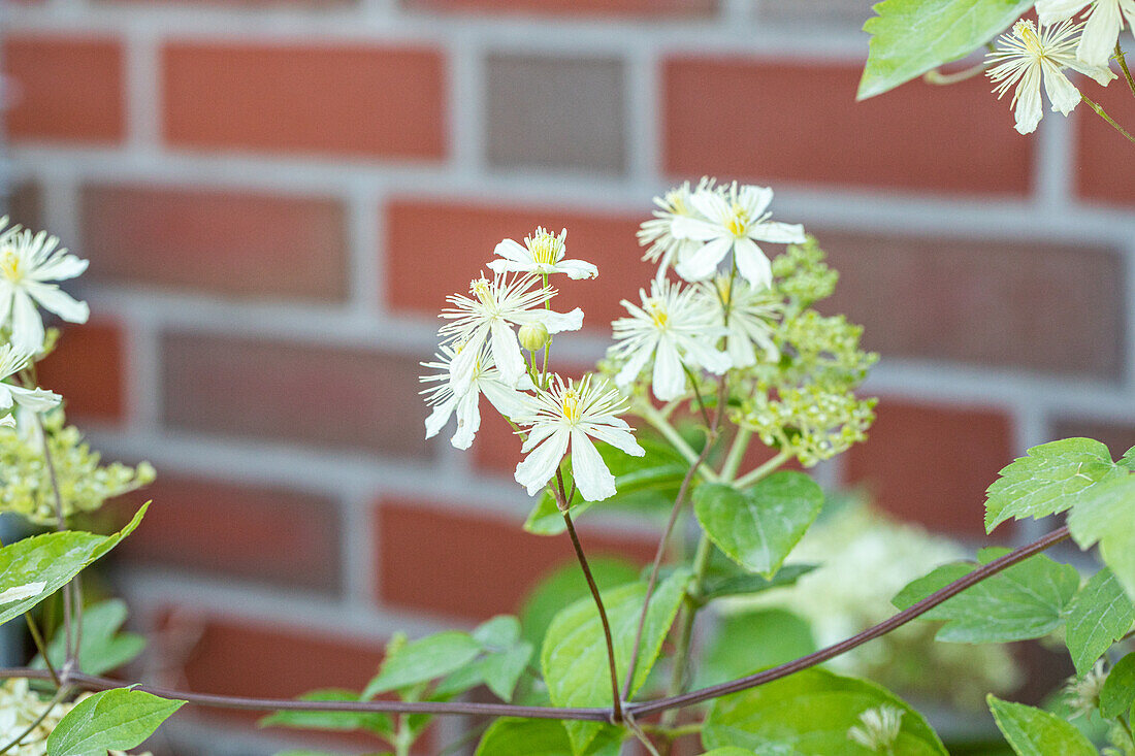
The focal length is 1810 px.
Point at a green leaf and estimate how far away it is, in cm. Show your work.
Pixel: (810, 718)
Opposite edges: (708, 715), (923, 720)
Size in pixels = sqrt((923 - 708)**2 + (720 - 715)**2) = 215 px
Real size ~ 8.0 cm
Distance from the camera = focal length * real size / size in pixels = 1810 * 8.0 / 215 = 67.3 cm
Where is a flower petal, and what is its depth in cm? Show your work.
Pixel: (543, 462)
Opposite edges: (523, 486), (566, 429)
Size in pixels = sqrt((566 - 523)**2 + (486 - 429)**2) = 71 px
Real size ~ 2.2 cm
Distance from the camera = focal length * real size / size in pixels = 1810 * 2.2 / 71 = 56.1 cm
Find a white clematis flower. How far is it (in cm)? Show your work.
Pixel: (499, 324)
Opposite edges: (451, 363), (555, 290)
Size in pixels = sqrt((555 - 451)**2 + (363 - 290)**2) = 127 px
Real size ~ 4.1 cm
Distance from the camera = focal length * real size / size in pixels = 1810 * 4.1 / 127 = 58.4 cm
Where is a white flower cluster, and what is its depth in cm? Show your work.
Pixel: (520, 379)
Opposite edges: (497, 247), (586, 498)
Size in pixels = sqrt((586 - 497)**2 + (498 - 247)**2) = 266 px
Real size ~ 8.4 cm
Distance from the camera = focal length * real size / size in pixels = 1810 * 8.4 / 266 = 57.2 cm
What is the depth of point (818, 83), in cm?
118.2
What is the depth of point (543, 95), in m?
1.29
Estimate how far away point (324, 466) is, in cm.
146.0
